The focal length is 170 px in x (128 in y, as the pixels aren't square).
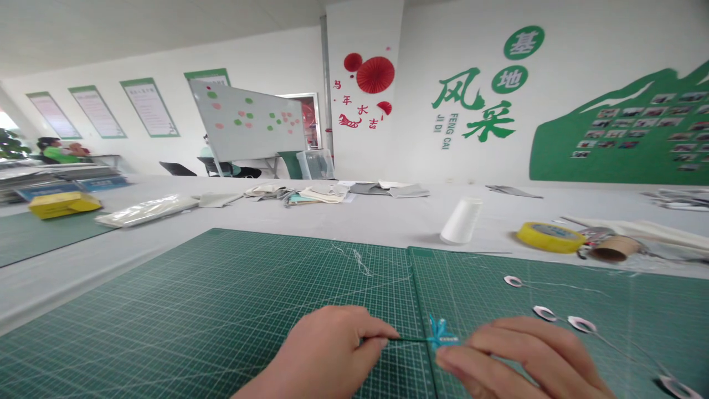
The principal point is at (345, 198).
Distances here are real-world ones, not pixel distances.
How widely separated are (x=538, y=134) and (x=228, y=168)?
4974 millimetres

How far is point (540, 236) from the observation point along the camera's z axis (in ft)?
1.50

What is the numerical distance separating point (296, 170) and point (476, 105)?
2853 millimetres

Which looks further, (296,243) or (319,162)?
(319,162)

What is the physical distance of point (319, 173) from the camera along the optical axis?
2866 millimetres

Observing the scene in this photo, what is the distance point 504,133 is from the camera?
2539mm

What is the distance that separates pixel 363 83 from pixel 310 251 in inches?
106.46

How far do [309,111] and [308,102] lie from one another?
183 mm

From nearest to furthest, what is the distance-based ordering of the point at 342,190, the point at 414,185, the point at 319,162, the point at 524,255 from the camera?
1. the point at 524,255
2. the point at 342,190
3. the point at 414,185
4. the point at 319,162

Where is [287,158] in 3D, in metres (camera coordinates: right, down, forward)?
(-0.849, -0.778, 2.529)

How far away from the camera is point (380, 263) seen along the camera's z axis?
392 mm

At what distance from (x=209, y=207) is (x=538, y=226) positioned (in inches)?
49.52

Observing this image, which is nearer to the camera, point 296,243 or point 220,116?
point 296,243

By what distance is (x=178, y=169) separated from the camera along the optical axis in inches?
86.15

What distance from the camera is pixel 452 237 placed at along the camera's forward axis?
46.3cm

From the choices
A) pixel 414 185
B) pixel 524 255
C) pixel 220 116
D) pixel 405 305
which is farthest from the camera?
pixel 220 116

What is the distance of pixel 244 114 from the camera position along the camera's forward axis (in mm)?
2055

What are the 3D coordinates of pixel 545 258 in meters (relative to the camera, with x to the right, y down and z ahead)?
(0.487, 0.191, 0.414)

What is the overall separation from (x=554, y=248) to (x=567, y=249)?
0.099 feet

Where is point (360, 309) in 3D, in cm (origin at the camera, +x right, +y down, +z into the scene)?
(1.8, 16.6, 19.5)

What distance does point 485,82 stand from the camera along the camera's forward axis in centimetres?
218.6

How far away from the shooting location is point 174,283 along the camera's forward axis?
359 mm

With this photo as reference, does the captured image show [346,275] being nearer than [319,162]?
Yes
